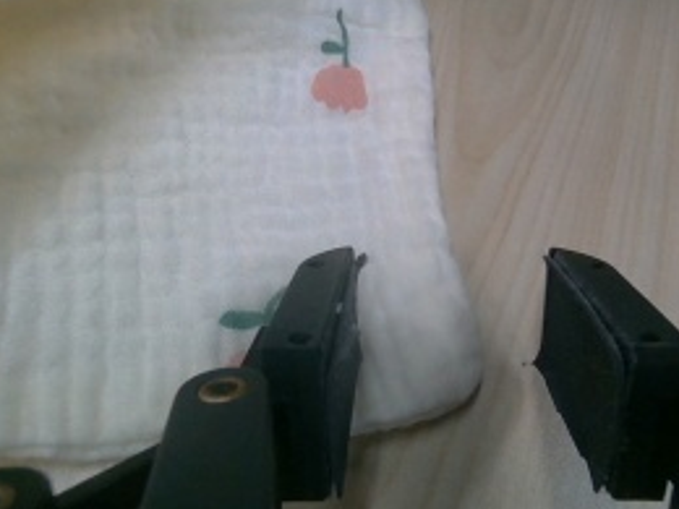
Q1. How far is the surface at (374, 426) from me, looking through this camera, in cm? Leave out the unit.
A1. 10.7

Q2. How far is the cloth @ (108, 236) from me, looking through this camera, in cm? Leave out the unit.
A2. 12.1

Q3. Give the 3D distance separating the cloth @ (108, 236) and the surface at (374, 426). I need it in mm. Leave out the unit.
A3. 66

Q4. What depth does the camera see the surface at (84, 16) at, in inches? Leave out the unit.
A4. 5.9

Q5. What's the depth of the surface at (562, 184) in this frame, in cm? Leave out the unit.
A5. 13.8

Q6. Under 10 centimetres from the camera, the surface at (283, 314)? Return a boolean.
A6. true

